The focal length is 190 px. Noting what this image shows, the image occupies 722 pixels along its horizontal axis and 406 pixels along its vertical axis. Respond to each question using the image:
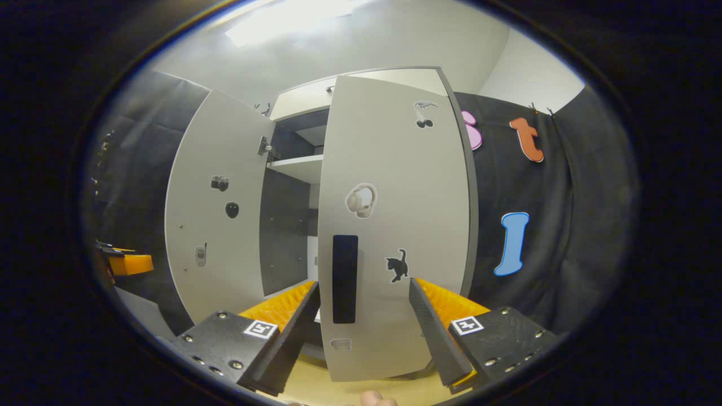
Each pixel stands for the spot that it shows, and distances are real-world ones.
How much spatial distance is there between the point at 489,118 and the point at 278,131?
0.871 m

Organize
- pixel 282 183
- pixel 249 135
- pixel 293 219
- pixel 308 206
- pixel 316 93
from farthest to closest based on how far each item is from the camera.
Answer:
1. pixel 308 206
2. pixel 293 219
3. pixel 282 183
4. pixel 316 93
5. pixel 249 135

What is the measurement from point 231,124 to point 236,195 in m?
0.182

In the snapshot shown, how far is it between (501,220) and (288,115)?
84.1 cm

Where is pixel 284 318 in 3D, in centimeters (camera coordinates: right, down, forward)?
(-4.7, 7.6, 8.2)

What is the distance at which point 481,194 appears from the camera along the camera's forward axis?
590 millimetres

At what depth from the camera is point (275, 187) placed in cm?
49.3

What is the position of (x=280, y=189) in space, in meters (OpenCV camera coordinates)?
(-0.255, -0.060, 0.518)

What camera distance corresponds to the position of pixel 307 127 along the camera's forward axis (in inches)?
19.61

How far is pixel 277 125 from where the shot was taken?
0.447 metres

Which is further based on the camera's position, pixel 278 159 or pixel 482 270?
pixel 482 270

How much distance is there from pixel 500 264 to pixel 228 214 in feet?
2.972

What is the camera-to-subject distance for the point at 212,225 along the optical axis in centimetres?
26.1

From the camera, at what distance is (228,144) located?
0.281 metres

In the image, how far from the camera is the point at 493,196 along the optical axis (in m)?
0.574

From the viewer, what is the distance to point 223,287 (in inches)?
10.33

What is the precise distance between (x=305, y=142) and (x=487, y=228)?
78.7 cm

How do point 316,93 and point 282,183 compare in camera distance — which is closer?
point 316,93

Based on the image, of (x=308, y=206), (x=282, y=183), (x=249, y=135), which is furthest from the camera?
(x=308, y=206)

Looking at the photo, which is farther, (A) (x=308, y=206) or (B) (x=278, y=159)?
(A) (x=308, y=206)

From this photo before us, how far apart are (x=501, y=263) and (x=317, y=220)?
2.576ft

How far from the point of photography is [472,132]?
60.9 cm

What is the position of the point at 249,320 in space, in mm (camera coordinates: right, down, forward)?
(-62, 71, 66)
